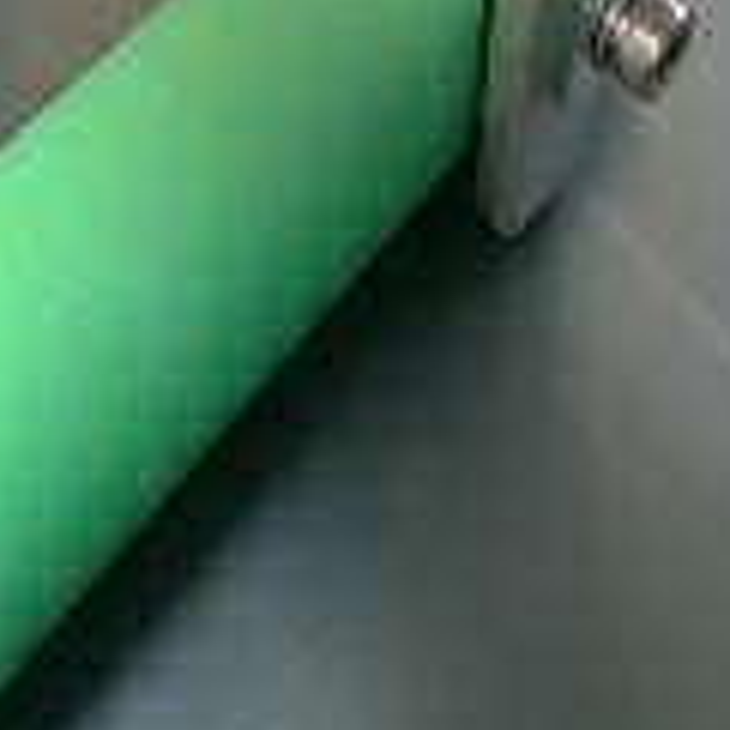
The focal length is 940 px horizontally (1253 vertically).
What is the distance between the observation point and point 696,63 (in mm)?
158

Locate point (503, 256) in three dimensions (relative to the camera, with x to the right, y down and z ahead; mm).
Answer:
(21, -13, 144)

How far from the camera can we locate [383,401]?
5.31 inches

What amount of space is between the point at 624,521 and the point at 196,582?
5.7cm

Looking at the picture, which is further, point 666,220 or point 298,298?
point 666,220

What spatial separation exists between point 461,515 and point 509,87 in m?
0.044

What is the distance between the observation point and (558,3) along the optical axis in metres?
0.115

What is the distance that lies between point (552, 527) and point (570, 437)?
0.011 meters

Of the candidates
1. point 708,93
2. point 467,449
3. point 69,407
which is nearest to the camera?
point 69,407

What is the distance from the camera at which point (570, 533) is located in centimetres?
12.7

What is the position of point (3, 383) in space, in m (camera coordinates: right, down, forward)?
(-0.041, 0.001, 0.107)

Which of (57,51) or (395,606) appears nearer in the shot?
(395,606)

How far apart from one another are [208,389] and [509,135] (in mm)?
50

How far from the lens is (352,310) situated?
0.141m

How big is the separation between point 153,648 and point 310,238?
0.144 ft

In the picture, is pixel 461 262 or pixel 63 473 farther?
pixel 461 262

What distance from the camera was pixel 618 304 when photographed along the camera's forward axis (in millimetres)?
140

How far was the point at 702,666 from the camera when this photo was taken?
0.120 m

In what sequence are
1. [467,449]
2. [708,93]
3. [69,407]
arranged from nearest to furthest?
[69,407] < [467,449] < [708,93]

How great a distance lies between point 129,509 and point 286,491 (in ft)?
0.082

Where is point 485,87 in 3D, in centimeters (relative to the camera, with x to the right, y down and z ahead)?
(1.7, -3.0, 13.2)

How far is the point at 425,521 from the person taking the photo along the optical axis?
12.8cm

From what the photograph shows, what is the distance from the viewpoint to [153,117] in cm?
11.8
